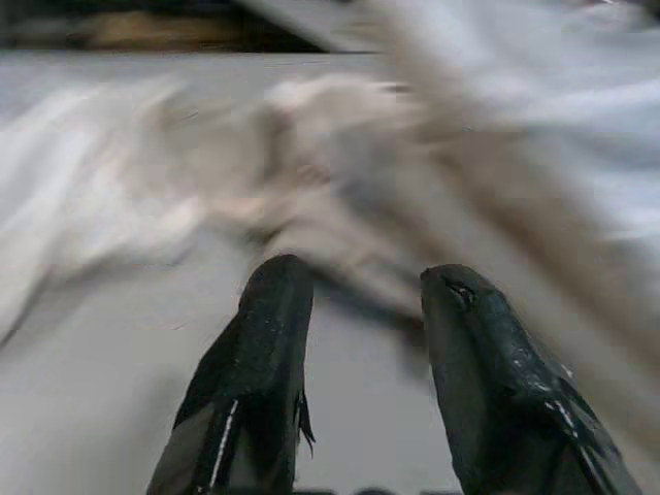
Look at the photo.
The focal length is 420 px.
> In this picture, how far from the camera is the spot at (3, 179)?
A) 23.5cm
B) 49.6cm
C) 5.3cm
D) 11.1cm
A)
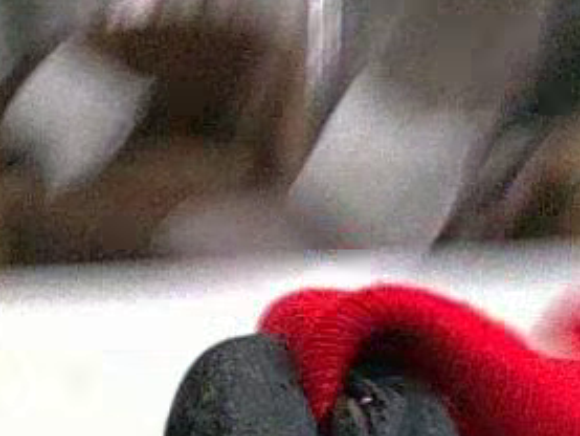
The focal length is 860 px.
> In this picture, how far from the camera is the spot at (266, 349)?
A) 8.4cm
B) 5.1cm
A)
